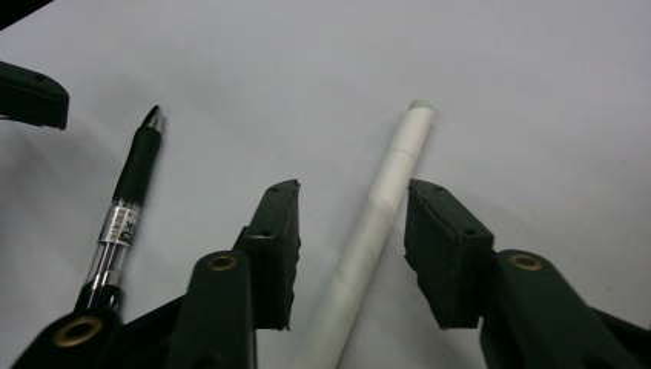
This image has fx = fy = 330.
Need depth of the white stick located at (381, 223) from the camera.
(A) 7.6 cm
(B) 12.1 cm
B
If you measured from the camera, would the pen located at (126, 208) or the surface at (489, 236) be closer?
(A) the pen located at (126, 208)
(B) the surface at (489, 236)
B
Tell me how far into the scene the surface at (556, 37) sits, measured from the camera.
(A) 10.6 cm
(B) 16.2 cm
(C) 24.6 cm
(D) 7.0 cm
B
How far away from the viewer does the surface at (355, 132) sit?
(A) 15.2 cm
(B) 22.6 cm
A
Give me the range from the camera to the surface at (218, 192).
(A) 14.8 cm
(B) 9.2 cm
A
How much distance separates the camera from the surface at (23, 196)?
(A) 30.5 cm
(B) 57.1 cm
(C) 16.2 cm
C
